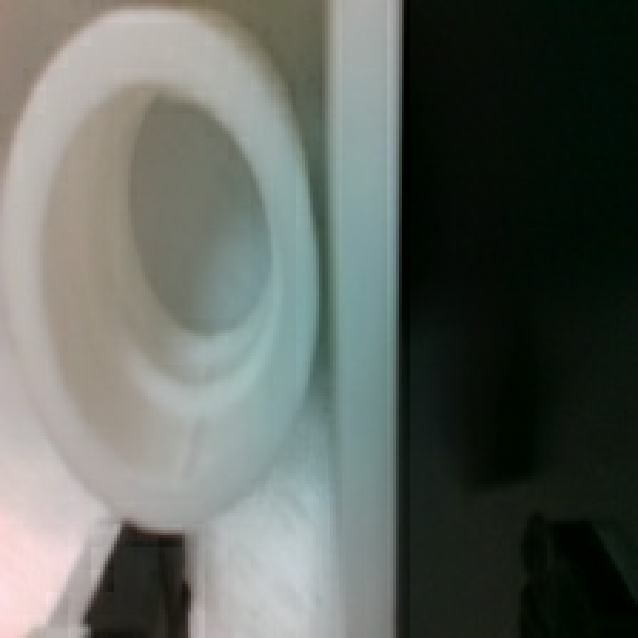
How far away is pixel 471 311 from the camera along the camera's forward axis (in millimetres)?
86

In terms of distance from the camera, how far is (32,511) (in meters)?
0.084

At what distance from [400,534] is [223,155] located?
0.056 m

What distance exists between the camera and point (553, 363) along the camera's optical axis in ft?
0.295

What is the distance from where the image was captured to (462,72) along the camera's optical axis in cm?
7.7

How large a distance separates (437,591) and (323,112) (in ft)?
0.207

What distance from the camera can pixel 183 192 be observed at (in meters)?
0.075

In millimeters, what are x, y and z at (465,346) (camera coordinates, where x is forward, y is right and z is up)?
(87, 28, -4)

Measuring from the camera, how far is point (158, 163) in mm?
73

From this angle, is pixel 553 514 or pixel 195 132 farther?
pixel 553 514

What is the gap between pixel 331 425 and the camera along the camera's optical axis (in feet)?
0.282

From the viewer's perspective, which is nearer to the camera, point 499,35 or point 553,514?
point 499,35

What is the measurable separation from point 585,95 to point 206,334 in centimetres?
7.1

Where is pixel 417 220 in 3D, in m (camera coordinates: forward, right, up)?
(0.081, 0.017, 0.010)

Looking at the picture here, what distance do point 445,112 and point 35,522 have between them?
86 millimetres

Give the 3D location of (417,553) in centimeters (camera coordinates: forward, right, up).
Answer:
(9.6, 2.0, -2.9)

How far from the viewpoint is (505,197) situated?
82 mm

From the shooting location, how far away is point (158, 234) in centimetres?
7.6

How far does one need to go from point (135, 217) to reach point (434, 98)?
0.169ft

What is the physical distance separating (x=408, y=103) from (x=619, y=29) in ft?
0.123
